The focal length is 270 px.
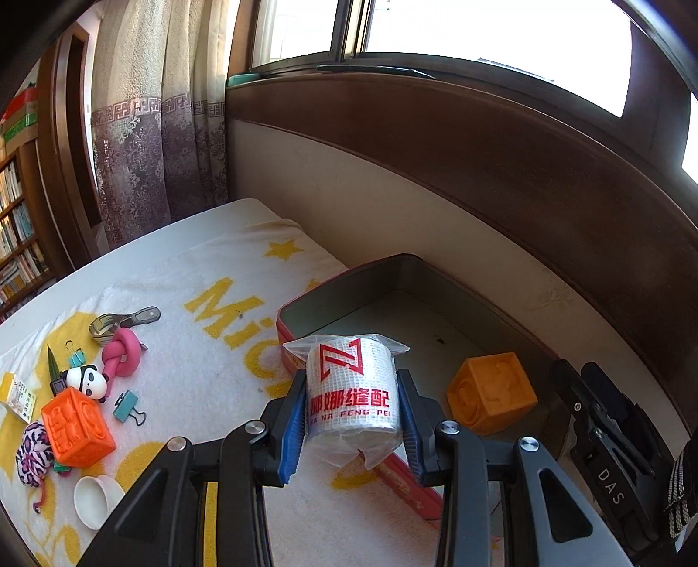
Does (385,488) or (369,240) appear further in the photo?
(369,240)

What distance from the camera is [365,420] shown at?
3.30 inches

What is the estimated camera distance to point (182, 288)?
0.891 feet

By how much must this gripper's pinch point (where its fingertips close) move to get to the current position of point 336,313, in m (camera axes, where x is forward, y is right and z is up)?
(0.137, -0.017, 0.028)

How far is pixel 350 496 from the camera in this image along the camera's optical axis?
15.7 centimetres

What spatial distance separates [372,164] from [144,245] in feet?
1.268

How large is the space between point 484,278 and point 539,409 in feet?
0.495

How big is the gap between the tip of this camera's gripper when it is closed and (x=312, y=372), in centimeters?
3.3

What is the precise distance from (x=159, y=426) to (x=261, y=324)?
0.145 meters

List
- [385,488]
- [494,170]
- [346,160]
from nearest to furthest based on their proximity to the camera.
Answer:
[385,488]
[494,170]
[346,160]

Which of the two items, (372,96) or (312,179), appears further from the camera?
(312,179)

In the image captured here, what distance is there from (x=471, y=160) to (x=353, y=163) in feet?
0.613

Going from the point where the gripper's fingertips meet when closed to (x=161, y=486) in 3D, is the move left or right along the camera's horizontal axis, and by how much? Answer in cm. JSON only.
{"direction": "left", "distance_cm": 5.2}

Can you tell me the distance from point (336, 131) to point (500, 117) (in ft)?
0.808

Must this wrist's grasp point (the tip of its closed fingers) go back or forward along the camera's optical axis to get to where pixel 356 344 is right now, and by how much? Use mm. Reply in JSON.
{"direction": "back", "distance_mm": 27}

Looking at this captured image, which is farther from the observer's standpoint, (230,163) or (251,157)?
(230,163)

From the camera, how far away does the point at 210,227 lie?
0.378 meters

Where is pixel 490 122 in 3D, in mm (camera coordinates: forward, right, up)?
(169, 120, 160)

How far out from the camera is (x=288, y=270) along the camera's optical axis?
0.325m

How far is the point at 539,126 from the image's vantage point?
0.138 m

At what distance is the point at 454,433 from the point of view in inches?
2.79

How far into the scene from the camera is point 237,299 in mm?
279

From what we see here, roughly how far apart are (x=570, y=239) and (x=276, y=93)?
55.3 centimetres

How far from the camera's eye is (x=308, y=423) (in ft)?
0.302

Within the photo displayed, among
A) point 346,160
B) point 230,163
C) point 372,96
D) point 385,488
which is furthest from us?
point 230,163

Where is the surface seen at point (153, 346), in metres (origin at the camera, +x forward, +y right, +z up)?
(0.210, -0.197, -0.040)

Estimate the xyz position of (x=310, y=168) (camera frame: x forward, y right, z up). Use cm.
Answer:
(42.8, -7.5, 24.7)
